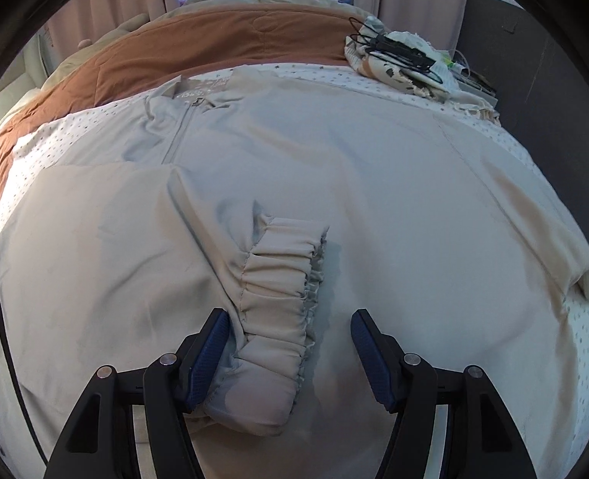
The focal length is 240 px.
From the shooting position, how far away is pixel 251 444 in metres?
0.077

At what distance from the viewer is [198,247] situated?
12.8 centimetres

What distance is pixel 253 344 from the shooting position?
0.091 meters

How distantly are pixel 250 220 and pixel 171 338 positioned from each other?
2.95 inches

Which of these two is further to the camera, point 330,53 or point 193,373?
point 330,53

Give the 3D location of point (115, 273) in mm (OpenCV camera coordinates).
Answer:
(-106, 19, 116)

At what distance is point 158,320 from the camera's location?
0.106 meters

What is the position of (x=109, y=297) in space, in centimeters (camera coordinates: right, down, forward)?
(-10.8, 3.2, 11.0)

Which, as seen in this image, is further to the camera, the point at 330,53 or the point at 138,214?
the point at 330,53

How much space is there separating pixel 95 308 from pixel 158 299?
0.048 metres

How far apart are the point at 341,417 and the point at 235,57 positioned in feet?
1.896

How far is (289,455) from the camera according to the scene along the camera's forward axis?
7.4 cm

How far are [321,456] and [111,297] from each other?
0.138 metres

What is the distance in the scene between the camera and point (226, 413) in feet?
0.234

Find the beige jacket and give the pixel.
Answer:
(387, 177)

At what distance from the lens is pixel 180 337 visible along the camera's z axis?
0.103m

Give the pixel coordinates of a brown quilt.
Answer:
(215,36)

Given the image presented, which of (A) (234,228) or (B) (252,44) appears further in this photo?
(B) (252,44)

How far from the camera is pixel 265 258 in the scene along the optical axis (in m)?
0.106
